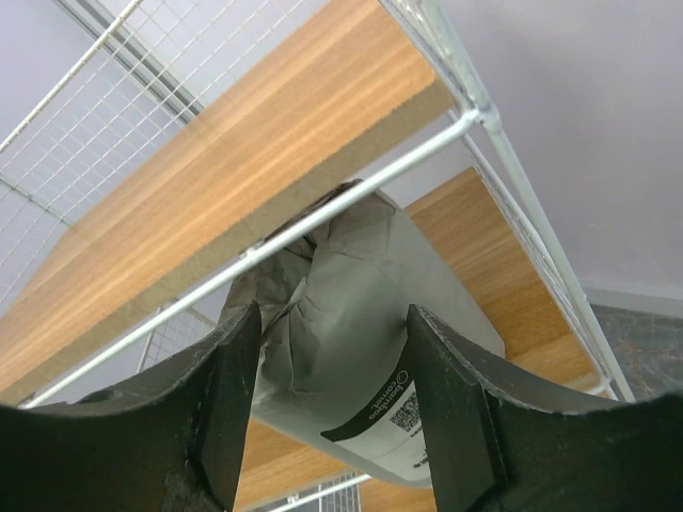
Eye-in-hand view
Tell me the distance between the camera and the surface at (157, 408).
A) 7 centimetres
B) 4 centimetres
C) 2 centimetres
A
Tell me the distance between the camera and the surface at (442, 456).
A) 6 centimetres
B) 10 centimetres
C) 19 centimetres
D) 36 centimetres
B
Tell me the distance between the camera and the surface at (207, 44).
A) 5 centimetres
B) 22 centimetres
C) 47 centimetres
D) 11 centimetres
C
Tell me the distance between the camera and the surface at (259, 49).
A) 42 centimetres
B) 10 centimetres
C) 21 centimetres
A
Tell me the distance between the camera and the surface at (377, 116).
A) 5 centimetres
B) 19 centimetres
C) 10 centimetres
C
Tell me the distance between the camera and the surface at (24, 362).
A) 26 centimetres
B) 41 centimetres
C) 17 centimetres
D) 11 centimetres
C
What is the depth value of the surface at (173, 66)?
A) 25 centimetres
B) 54 centimetres
C) 12 centimetres
D) 6 centimetres
B
